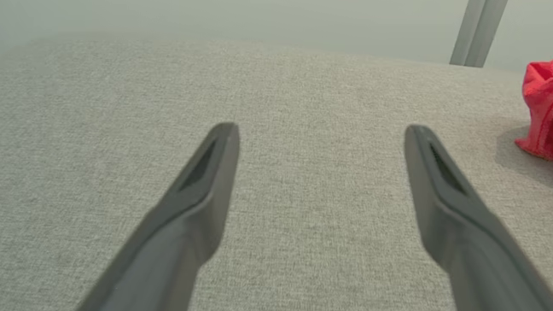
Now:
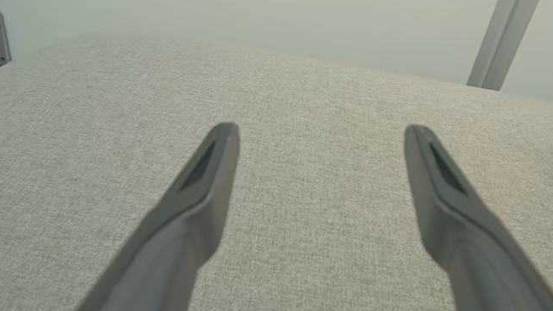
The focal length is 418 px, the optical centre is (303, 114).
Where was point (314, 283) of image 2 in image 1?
[297, 296]
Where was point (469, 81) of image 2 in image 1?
[452, 58]
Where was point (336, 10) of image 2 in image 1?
out of view
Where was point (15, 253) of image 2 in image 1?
out of view
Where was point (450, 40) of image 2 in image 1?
[430, 18]
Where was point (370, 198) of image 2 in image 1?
[354, 196]
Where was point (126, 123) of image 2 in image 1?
[88, 132]
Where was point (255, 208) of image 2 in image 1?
[230, 217]
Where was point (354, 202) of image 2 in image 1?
[337, 202]
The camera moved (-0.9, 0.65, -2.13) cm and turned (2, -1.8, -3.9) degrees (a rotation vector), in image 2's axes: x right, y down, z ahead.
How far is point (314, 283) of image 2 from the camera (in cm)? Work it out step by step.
Same point in image 1: (297, 296)
Lens distortion: small
Without the rotation = (297, 296) rotated by (-2, 1.8, 3.9) degrees = (297, 313)
Parallax in y = 313 − 283 = 30 px
Pixels from centre = 313 − 114 = 199 px
Depth = (focal length × move down − pixels from centre × move ahead) / parallax = (418 × 0.65 − 199 × (-2.13)) / 30 = (271.7 − (-423.87)) / 30 = 695.57 / 30 = 23.2 cm
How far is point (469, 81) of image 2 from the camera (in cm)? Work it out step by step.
Same point in image 1: (452, 58)
Lens distortion: small
Without the rotation = (452, 58) rotated by (-2, 1.8, 3.9) degrees = (469, 83)
Parallax in y = 83 − 81 = 2 px, too small to triangulate
Estimated depth ≈ 83.6 cm
